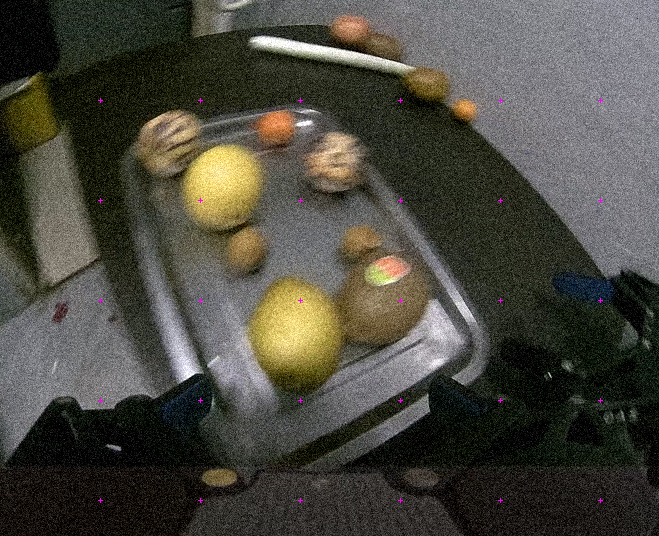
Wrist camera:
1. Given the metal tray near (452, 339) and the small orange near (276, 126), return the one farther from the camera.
small orange
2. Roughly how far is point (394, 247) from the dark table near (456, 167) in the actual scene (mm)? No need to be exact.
160
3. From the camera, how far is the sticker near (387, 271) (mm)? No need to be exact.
202
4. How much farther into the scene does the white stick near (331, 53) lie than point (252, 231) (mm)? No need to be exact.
193
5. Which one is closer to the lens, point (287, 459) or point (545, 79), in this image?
point (287, 459)
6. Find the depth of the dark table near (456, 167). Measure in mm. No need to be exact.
361
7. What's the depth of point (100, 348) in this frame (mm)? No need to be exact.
836
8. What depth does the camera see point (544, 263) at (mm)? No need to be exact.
317
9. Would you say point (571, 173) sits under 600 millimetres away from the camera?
Yes.
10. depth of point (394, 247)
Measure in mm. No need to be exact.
274
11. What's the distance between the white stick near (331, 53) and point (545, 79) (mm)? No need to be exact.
287
